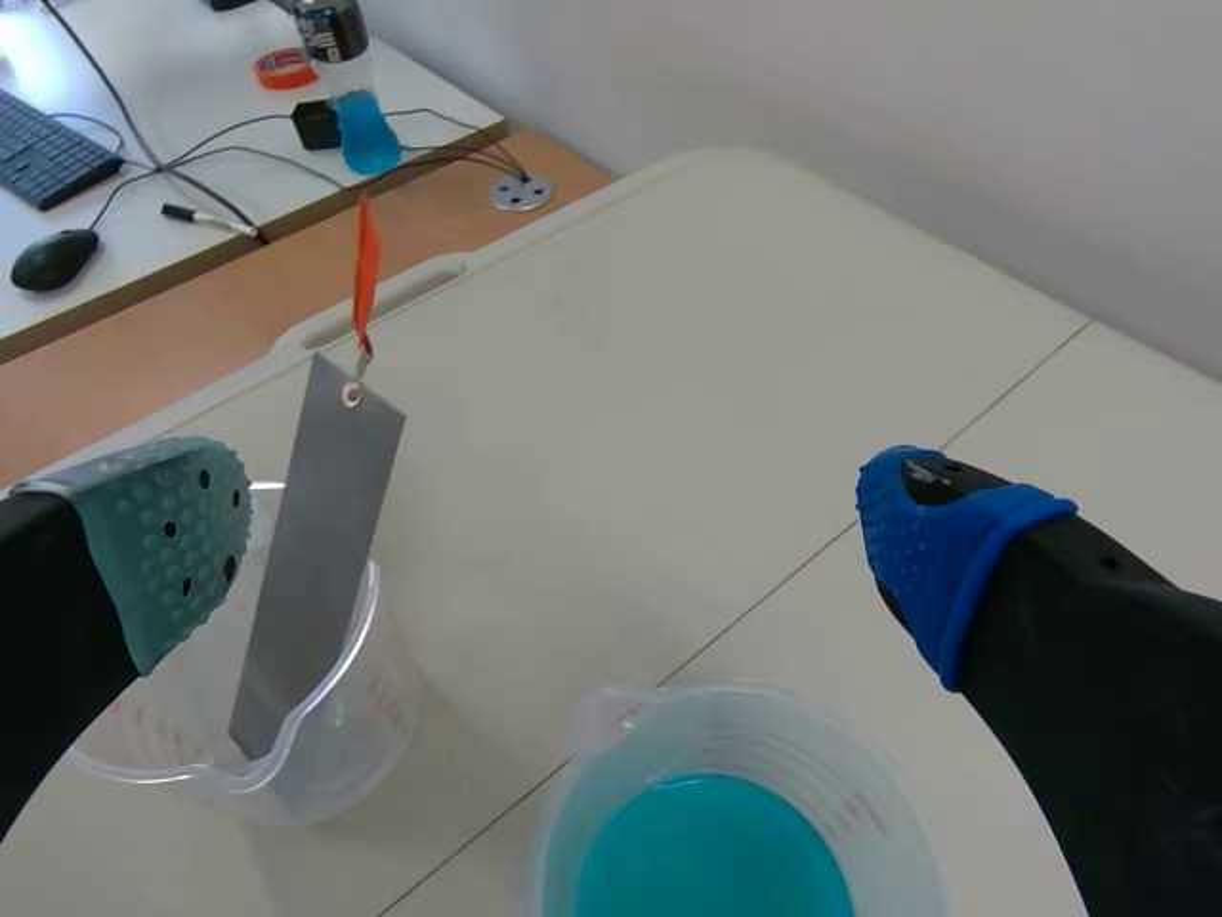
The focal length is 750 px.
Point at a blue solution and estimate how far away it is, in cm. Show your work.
Pixel: (711, 845)
Opposite edges: (592, 846), (825, 846)
Apparent span = 825 - 592 = 233 px
Physical span ~ 6.9 cm
Depth = focal length * physical span / apparent span = 750 * 6.9 / 233 = 22.2 cm
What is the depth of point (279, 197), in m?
0.871
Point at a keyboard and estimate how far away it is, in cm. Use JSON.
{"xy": [52, 163], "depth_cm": 91.8}
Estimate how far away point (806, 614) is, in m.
0.292
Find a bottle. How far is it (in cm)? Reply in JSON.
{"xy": [333, 29], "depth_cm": 76.8}
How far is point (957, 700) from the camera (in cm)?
26.8
